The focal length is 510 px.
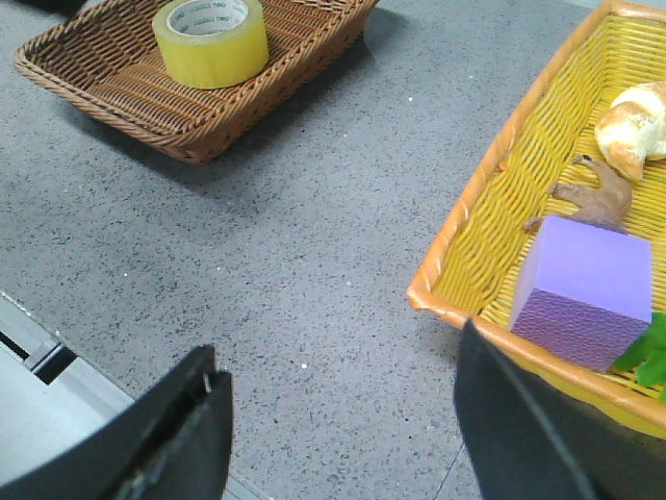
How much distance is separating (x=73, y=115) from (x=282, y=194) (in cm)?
25.6

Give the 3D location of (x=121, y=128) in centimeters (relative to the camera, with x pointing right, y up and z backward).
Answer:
(-16.6, 8.7, -41.2)

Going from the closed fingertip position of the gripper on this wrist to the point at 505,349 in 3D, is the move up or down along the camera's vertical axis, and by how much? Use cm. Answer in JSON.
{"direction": "down", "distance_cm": 2.5}

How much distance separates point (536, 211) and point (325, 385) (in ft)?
0.68

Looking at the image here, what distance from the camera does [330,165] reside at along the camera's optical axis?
0.47 meters

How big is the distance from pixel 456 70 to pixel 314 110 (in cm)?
16.2

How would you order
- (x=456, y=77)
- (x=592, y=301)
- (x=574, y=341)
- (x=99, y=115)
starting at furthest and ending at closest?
(x=456, y=77) > (x=99, y=115) > (x=574, y=341) > (x=592, y=301)

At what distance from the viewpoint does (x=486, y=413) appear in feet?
0.31

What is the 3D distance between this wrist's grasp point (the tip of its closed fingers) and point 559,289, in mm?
205

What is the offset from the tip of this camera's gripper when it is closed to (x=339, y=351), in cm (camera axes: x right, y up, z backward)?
(0.4, -4.5, -23.2)

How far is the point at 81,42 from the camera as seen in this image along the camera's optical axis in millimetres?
532

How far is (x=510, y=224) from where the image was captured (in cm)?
37.0

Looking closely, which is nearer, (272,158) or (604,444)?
(604,444)

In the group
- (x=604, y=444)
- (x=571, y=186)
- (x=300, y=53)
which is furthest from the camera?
(x=300, y=53)

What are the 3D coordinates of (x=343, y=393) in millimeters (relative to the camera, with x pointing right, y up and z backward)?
(9, -99, -329)

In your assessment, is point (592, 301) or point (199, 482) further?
point (592, 301)

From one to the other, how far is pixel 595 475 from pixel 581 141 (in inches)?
17.57

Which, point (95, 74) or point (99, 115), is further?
point (95, 74)

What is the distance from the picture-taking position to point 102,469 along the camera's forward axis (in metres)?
0.07

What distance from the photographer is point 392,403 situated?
1.062ft

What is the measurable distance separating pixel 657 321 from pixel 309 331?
8.43 inches

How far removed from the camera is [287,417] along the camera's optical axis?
0.32 meters

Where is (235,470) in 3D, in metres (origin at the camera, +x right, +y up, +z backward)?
(-0.055, -0.137, -0.304)

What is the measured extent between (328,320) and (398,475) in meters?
0.11

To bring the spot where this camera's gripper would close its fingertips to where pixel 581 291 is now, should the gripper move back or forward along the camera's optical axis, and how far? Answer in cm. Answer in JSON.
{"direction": "forward", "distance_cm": 16.4}

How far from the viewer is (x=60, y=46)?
514 millimetres

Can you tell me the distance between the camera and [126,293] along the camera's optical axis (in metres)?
0.39
